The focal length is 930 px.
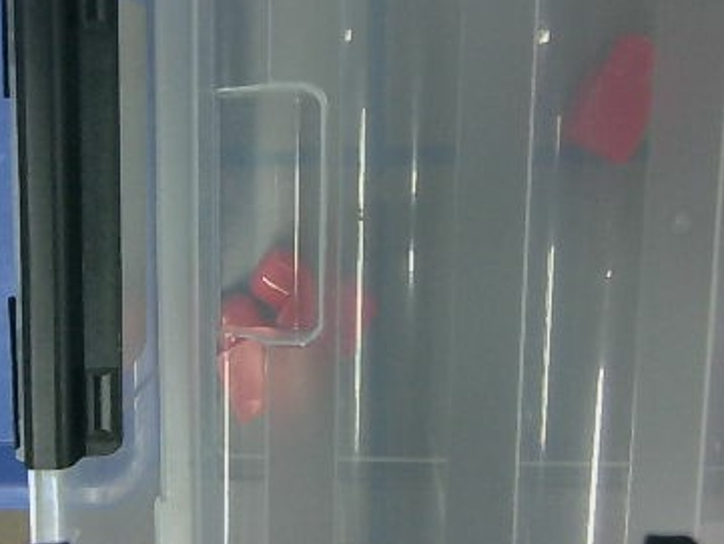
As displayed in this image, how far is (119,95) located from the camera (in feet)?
0.96

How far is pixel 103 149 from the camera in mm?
295

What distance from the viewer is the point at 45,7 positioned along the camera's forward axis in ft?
0.91

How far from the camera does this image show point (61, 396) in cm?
30.1

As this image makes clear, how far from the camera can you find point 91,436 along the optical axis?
12.23 inches

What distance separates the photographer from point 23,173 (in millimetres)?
286

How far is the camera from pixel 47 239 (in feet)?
0.96

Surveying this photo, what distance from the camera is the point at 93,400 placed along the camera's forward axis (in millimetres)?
308
